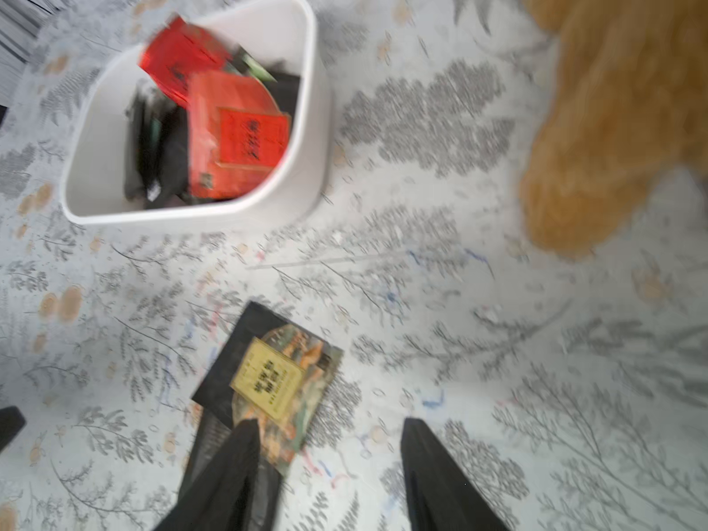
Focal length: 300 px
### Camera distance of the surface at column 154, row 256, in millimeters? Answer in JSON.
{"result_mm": 281}

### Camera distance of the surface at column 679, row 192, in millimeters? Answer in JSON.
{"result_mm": 174}

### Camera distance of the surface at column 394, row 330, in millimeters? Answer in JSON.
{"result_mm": 199}

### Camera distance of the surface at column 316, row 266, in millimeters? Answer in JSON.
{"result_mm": 226}

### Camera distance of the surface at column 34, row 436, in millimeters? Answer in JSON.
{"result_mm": 272}

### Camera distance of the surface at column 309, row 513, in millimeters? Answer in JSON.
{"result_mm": 185}

